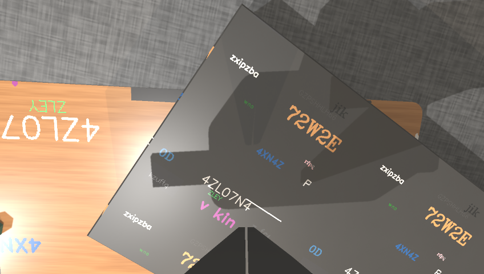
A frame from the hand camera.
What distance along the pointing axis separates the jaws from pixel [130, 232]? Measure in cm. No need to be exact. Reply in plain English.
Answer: Along where the gripper points, the separation between its tips and pixel [130, 232] is 2 centimetres.
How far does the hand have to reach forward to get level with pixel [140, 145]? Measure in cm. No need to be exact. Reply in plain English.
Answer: The approach-axis offset between the TCP and pixel [140, 145] is 7 centimetres.
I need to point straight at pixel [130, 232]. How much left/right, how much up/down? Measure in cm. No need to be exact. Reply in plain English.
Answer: The lateral and vertical move bringing the gripper in line with pixel [130, 232] is 6 centimetres left and 1 centimetre down.
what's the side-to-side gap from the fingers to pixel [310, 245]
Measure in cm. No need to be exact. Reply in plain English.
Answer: In the left-right direction, pixel [310, 245] is displaced from the claw by 4 centimetres right.
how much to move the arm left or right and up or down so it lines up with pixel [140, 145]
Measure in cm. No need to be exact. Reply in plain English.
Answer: To face pixel [140, 145] head-on, the hand should translate 7 centimetres left and 2 centimetres up.
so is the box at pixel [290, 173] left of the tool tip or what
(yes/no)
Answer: No
